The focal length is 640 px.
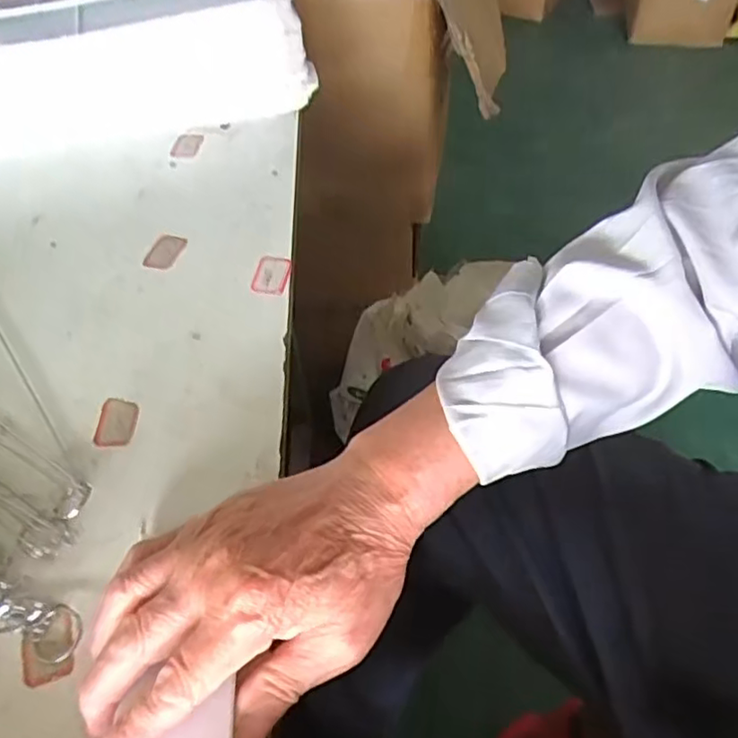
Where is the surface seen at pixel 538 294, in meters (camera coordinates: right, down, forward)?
(0.084, -0.037, 0.315)

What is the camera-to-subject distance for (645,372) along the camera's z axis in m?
0.32

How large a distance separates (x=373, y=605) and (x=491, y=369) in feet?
0.40

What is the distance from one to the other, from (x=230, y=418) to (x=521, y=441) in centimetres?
17.5

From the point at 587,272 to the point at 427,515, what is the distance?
141mm

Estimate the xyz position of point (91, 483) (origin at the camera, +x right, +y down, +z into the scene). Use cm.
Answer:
(-15.6, 6.5, 36.2)

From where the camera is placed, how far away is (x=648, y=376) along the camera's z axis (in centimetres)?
31.7

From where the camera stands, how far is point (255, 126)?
0.59 meters

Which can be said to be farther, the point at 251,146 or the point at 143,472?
the point at 251,146

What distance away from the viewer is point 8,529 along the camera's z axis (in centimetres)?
33.8

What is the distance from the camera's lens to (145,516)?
13.66 inches

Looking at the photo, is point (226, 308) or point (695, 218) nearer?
point (695, 218)

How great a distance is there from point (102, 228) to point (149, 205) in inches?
1.57

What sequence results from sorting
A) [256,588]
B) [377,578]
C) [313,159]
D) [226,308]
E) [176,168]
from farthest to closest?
1. [313,159]
2. [176,168]
3. [226,308]
4. [377,578]
5. [256,588]

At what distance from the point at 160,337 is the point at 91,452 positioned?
0.304ft

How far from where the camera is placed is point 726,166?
304mm

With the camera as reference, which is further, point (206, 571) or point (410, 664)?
point (410, 664)

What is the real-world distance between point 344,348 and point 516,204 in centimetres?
95.5

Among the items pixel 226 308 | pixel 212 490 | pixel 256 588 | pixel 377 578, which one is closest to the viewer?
pixel 256 588

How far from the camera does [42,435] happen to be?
0.38 meters

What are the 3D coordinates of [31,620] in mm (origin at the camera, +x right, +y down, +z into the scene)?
(-162, 121, 307)

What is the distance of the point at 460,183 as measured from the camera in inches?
66.61

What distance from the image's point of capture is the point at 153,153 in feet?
1.88
